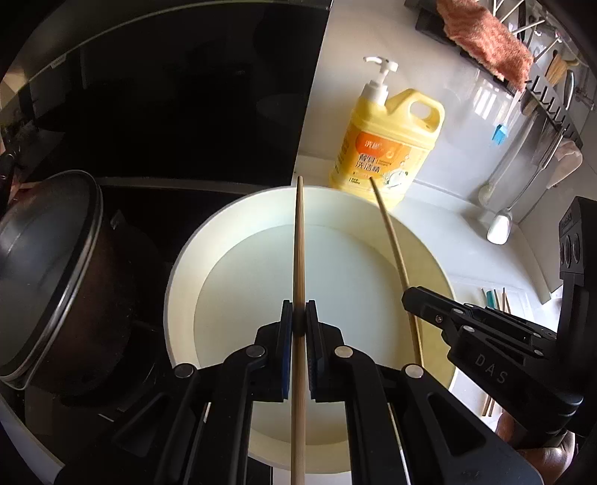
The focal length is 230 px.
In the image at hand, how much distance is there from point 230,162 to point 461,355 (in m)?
0.35

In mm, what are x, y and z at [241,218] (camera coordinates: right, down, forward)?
(-64, -35, 247)

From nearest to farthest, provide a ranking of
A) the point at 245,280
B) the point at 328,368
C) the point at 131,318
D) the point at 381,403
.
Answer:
the point at 381,403
the point at 328,368
the point at 131,318
the point at 245,280

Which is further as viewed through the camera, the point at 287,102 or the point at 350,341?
the point at 287,102

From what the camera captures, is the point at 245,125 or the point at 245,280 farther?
the point at 245,125

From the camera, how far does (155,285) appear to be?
0.643ft

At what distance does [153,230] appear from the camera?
0.28 meters

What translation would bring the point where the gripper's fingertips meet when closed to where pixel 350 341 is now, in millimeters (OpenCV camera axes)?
(55, 61, 91)

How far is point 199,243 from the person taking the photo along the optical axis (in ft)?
0.67

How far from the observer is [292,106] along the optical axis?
0.25 meters

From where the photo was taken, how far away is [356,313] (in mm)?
243

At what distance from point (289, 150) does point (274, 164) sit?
3.3 centimetres

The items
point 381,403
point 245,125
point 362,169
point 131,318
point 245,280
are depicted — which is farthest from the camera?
point 362,169

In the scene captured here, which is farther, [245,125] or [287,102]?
[245,125]

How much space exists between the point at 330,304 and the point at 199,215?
0.22 meters

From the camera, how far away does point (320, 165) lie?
0.40 m

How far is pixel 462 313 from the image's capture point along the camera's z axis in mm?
113

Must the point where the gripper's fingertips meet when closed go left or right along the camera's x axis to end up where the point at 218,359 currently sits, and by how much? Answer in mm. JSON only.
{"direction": "left", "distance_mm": 74}

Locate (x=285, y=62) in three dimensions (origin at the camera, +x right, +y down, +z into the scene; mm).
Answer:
(-16, -220, 203)

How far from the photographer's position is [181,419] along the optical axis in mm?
44

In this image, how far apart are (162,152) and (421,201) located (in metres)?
0.52

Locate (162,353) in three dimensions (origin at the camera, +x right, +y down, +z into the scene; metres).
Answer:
(-0.120, 0.092, 0.161)

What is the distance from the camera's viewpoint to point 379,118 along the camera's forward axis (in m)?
0.25

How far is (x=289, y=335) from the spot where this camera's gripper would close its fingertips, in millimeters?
42

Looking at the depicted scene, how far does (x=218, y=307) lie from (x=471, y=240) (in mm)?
522

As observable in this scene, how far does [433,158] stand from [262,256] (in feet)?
1.27

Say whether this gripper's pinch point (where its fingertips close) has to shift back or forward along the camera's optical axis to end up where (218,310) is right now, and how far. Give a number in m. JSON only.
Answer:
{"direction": "forward", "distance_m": 0.085}
